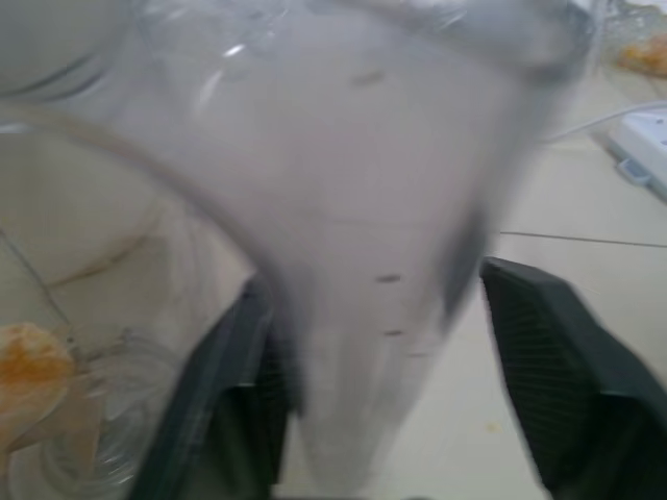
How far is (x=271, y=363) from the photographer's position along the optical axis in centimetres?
6.9

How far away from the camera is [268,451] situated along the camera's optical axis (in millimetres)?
68

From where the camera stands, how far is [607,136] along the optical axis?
0.987ft

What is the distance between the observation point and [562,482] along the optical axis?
6.7cm

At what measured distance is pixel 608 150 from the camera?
29.8 cm

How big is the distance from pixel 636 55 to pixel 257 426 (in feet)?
1.787

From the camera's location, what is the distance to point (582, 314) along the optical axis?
0.071 m

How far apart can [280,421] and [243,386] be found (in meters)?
0.014

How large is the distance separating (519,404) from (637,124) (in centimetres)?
33.9

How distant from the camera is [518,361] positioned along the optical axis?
2.96 inches

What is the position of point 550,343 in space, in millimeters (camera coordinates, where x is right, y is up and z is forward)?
(37, -16, 68)

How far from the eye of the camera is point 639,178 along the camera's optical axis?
28.9cm

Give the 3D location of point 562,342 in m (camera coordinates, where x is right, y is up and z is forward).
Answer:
(0.038, -0.015, 0.066)

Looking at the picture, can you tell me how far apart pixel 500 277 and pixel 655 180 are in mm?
283

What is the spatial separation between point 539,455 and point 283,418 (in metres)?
0.045

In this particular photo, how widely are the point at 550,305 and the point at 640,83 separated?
1.511 ft

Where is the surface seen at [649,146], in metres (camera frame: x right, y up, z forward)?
(0.237, 0.076, 0.299)

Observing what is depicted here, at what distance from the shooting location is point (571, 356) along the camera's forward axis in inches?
2.53
